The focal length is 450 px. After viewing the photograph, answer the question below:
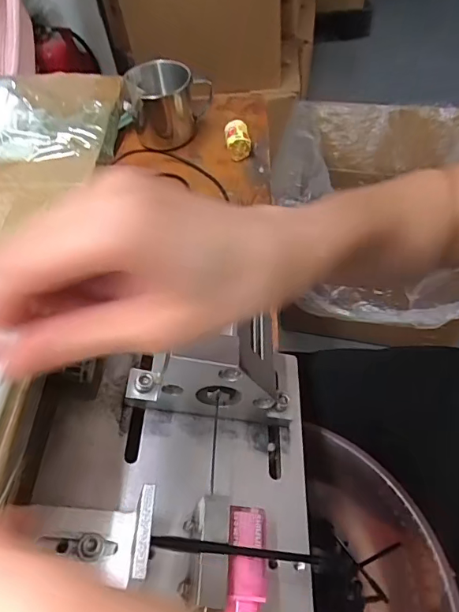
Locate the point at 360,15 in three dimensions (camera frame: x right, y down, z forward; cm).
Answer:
(61.2, -135.3, 210.2)

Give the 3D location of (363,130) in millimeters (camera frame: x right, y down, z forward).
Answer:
(313, -411, 1058)

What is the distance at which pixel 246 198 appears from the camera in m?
0.463

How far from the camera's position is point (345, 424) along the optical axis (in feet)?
1.673

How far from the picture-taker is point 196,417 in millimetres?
289

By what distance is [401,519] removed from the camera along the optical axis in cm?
44.4

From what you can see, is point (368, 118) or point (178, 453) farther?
point (368, 118)

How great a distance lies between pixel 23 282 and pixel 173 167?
0.381 meters

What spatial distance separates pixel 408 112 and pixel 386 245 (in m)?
0.920

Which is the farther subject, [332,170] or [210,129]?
[332,170]

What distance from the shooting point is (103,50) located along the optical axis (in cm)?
167.0

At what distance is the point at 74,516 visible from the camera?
0.234 metres

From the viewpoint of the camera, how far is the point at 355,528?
518 mm

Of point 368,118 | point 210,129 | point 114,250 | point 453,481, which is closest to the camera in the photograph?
point 114,250

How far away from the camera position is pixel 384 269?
0.872ft

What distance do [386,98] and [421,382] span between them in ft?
7.277

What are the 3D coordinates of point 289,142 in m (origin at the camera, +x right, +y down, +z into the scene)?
(0.132, -0.358, 0.988)

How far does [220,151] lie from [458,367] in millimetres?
355

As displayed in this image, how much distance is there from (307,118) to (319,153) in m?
0.088

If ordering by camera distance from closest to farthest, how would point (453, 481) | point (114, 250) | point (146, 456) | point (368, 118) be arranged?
point (114, 250)
point (146, 456)
point (453, 481)
point (368, 118)

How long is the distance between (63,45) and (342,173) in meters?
1.136

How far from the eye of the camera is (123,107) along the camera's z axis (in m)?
0.324

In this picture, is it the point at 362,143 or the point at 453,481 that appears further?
the point at 362,143
